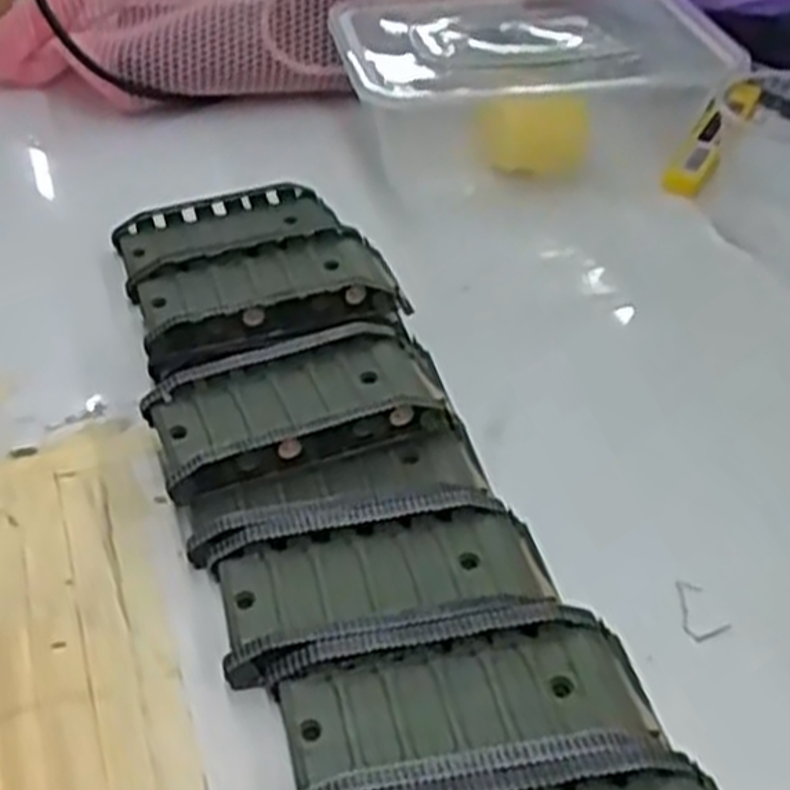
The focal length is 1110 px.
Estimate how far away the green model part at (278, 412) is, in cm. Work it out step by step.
Edge pixels: (159, 444), (429, 357)
Real size ~ 9.5 cm
Size in pixels = sqrt((429 - 159)**2 + (444 - 357)**2) = 284 px
Depth = focal length * real size / size in pixels = 1110 * 9.5 / 284 = 37.1 cm
